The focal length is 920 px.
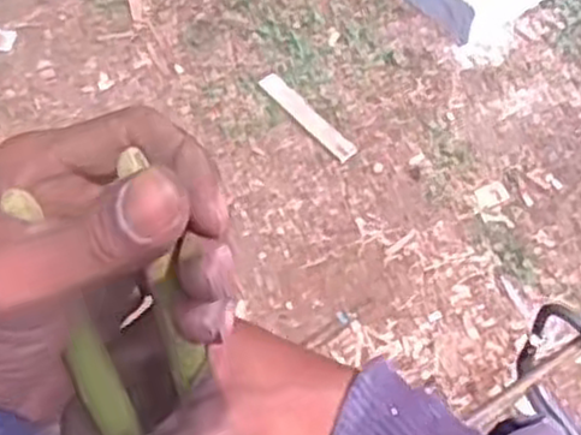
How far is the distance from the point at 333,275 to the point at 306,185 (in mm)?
192

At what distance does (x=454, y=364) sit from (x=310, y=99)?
1.949ft

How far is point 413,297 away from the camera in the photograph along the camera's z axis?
5.170 ft

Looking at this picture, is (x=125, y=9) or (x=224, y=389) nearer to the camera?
(x=224, y=389)

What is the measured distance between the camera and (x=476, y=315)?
1565 millimetres

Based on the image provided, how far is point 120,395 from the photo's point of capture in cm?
31.9

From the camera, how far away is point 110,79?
1781mm

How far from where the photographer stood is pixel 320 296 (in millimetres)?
1559

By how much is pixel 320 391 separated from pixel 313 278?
1249 millimetres

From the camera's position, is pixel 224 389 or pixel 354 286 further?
pixel 354 286

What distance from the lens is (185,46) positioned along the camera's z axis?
6.113ft

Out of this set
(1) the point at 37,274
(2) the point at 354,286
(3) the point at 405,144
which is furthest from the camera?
(3) the point at 405,144

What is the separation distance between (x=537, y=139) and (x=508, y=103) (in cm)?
9.5

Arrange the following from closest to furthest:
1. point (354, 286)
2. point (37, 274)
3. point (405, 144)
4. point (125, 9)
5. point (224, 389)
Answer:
point (37, 274) → point (224, 389) → point (354, 286) → point (405, 144) → point (125, 9)

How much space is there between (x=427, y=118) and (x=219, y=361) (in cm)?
149.1

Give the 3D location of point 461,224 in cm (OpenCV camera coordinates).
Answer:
(30.9, 1.2, 165.9)

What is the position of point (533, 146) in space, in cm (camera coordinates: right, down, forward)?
(46.6, -13.7, 175.4)

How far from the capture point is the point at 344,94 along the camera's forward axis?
1.80 m

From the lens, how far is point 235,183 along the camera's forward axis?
66.61 inches

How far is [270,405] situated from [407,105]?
1518 mm

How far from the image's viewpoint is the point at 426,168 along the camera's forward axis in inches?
67.26

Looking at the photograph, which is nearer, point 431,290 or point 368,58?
point 431,290

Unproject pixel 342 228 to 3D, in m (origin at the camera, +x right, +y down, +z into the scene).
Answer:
(0.092, 0.020, 1.628)
